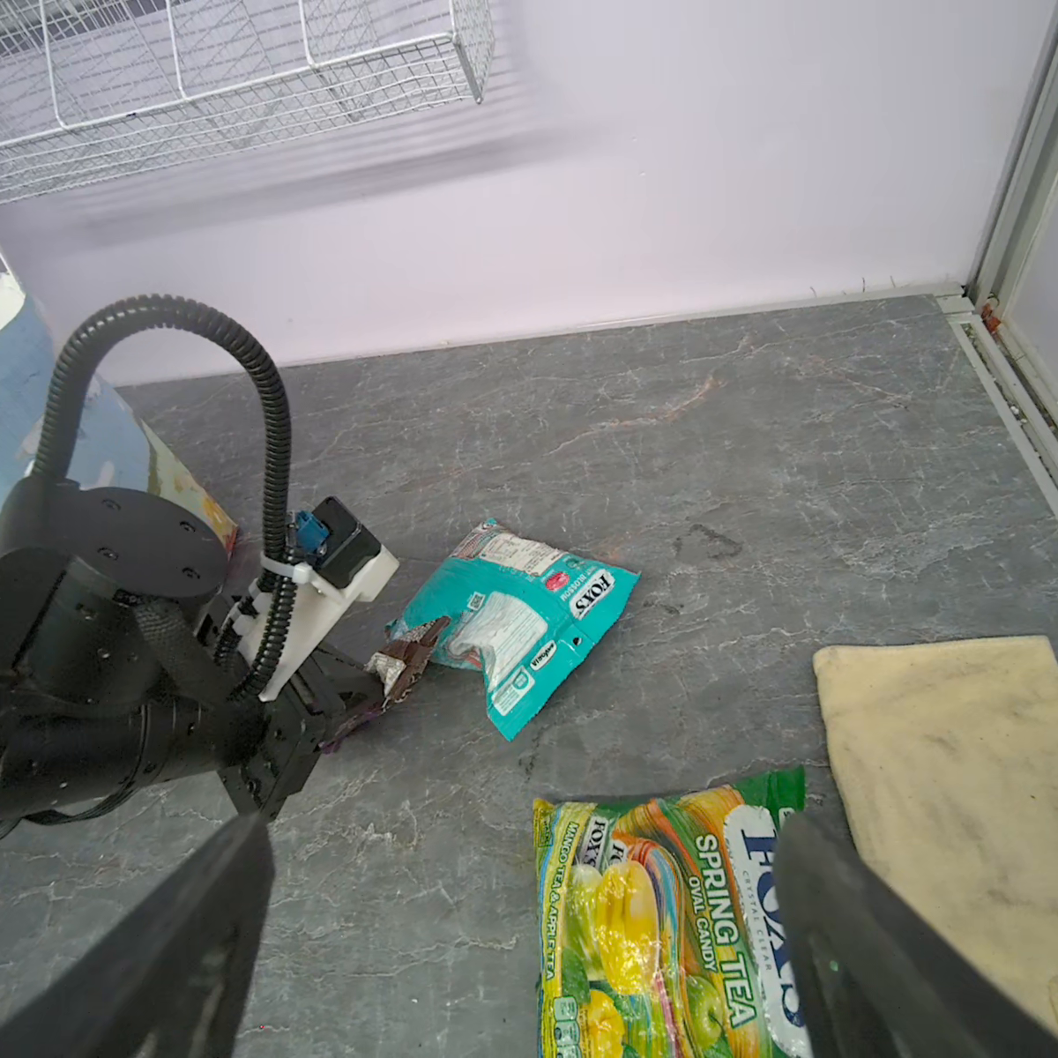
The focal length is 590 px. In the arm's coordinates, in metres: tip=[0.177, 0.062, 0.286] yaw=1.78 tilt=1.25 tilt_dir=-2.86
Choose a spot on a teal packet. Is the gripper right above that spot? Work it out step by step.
Teal packet: pixel (532, 604)
Where the gripper would land: (641, 1026)
Gap right in the image ≈ -0.038 m
Gap up in the image ≈ 0.201 m
Image right, in the arm's axes = (cos(yaw), sin(yaw)) = (cos(1.78), sin(1.78)) = (-0.208, 0.978)
Image up, in the arm's axes = (-sin(yaw), cos(yaw)) = (-0.978, -0.208)
Move = gap right × image right + gap up × image up = -0.038 × (-0.208, 0.978) + 0.201 × (-0.978, -0.208) = (-0.189, -0.079) m
Target = tip + move = (0.177, 0.062) + (-0.189, -0.079) = (-0.012, -0.017) m
Length of the move = √((-0.189)² + (-0.079)²) = 0.205 m
Lined up (within 0.02 m)? 0.205 ≥ 0.02, so no
